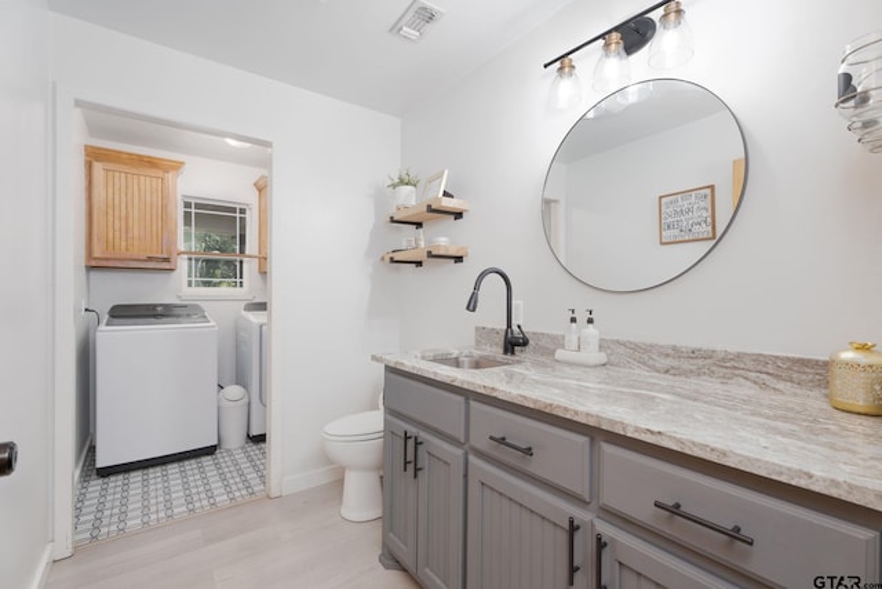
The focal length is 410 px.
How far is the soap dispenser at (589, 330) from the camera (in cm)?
162.7
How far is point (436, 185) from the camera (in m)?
2.482
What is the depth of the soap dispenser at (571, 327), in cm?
170.6
